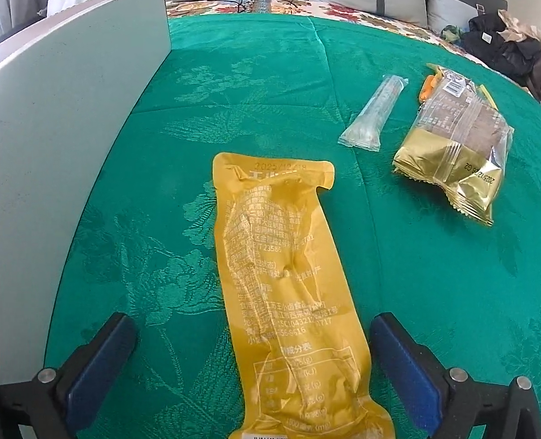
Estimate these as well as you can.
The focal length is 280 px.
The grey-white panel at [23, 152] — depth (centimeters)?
about 8.2 centimeters
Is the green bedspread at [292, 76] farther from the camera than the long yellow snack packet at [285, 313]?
yes
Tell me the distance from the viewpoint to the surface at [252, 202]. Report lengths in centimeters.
about 11.6 centimeters
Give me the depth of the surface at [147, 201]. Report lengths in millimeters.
about 145 millimeters
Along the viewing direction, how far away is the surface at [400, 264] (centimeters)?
about 12.9 centimeters
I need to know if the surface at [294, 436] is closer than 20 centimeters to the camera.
yes
